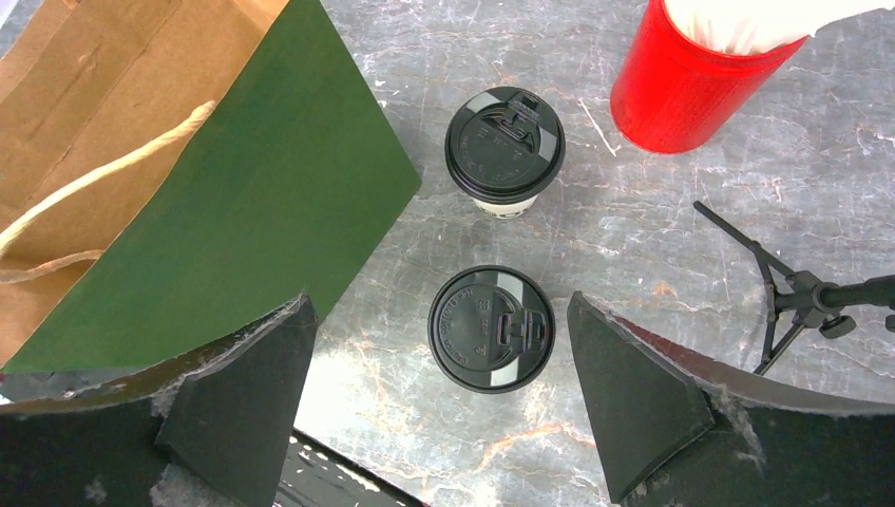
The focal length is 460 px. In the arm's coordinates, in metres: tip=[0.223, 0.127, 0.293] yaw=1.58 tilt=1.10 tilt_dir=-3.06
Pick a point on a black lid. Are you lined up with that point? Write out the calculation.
Black lid: at (492, 330)
Where the gripper would land, going straight down: (477, 329)
Offset right in the image ≈ 0.010 m
Offset up in the image ≈ 0.000 m
Image right, in the arm's axes = (cos(yaw), sin(yaw)) = (cos(1.58), sin(1.58)) = (-0.009, 1.000)
Image up, in the arm's axes = (-sin(yaw), cos(yaw)) = (-1.000, -0.009)
Move = offset right · image right + offset up · image up = 0.010 · (-0.009, 1.000) + 0.000 · (-1.000, -0.009) = (0.000, 0.010) m
Goal = tip + move = (0.223, 0.127) + (0.000, 0.010) = (0.223, 0.137) m
Distance to move = √(0.000² + 0.010²) = 0.010 m
Lined up (within 0.02 m)? 0.010 < 0.02, so yes
